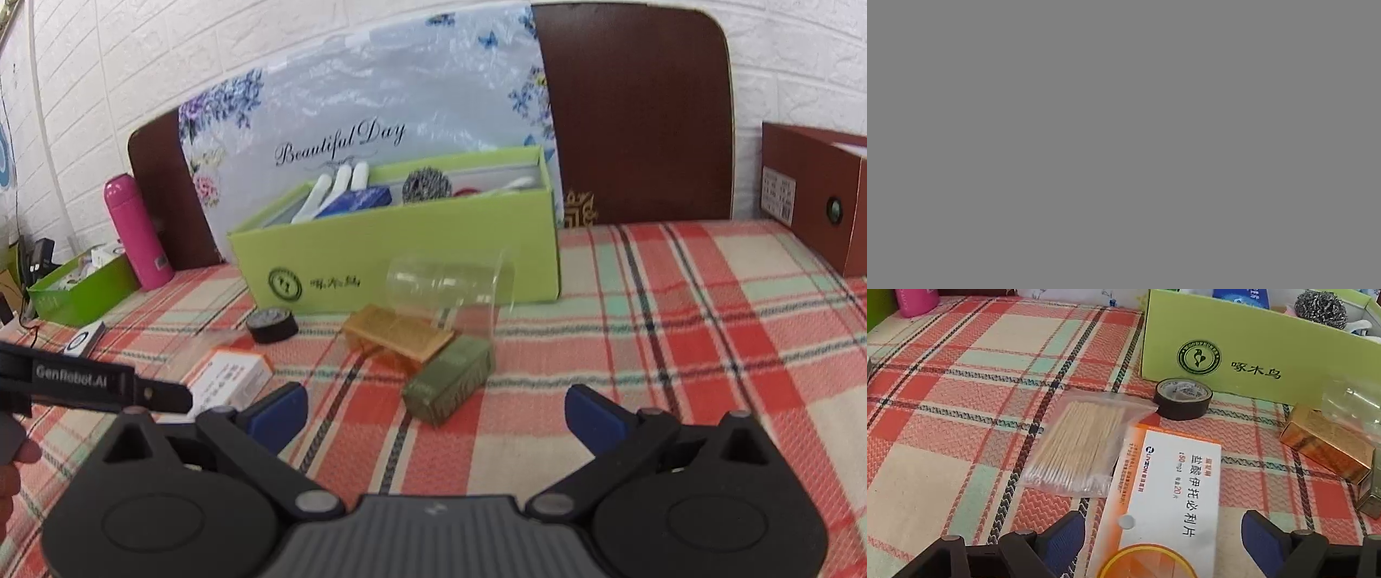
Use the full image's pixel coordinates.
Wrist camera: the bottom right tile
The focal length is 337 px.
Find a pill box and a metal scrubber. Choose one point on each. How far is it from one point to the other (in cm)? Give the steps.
Pill box: pixel (1162, 513), depth: about 18.8 cm
Metal scrubber: pixel (1321, 309), depth: about 28.3 cm
Difference across the image: about 22.6 cm
Depth difference = 28.3 - 18.8 = 9.5 cm
Straight-line distance = sqrt(difference across the image^2 + depth difference^2) = sqrt(22.6^2 + 9.5^2) = 24.5 cm
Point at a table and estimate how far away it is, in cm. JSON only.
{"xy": [918, 445], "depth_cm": 20.6}
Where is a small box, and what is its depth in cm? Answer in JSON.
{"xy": [1325, 445], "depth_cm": 24.5}
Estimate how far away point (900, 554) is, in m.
0.150
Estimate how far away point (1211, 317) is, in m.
0.244
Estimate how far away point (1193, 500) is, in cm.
19.7
